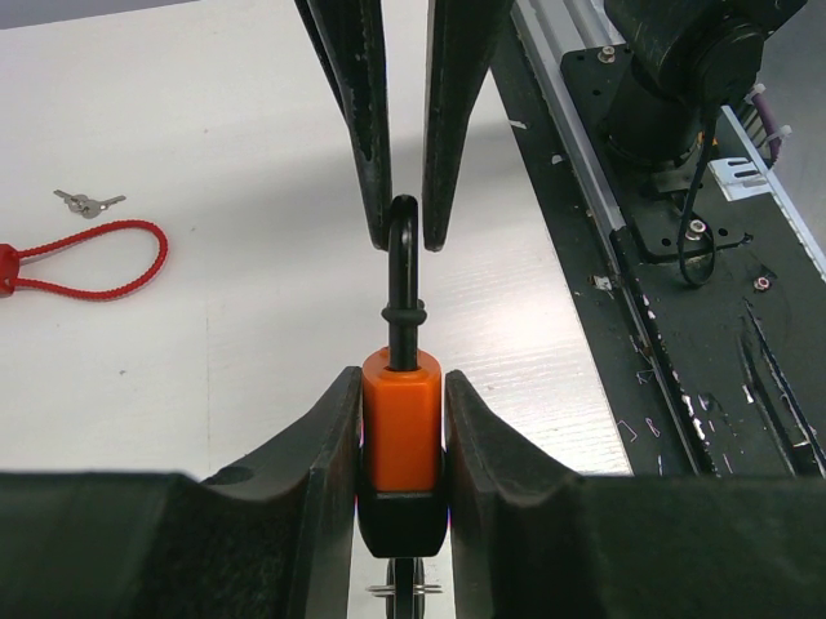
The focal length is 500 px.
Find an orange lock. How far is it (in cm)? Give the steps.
Position in the image: (403, 400)
Endpoints: (402, 372), (402, 491)
Apparent span = 491 − 372 = 119 px
Real span ≈ 2.7 cm
Depth = focal length × real span ÷ apparent span = 500 × 2.7 ÷ 119 = 11.3 cm
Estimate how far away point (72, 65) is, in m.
0.435
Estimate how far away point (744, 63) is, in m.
0.259
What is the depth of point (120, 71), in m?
0.430
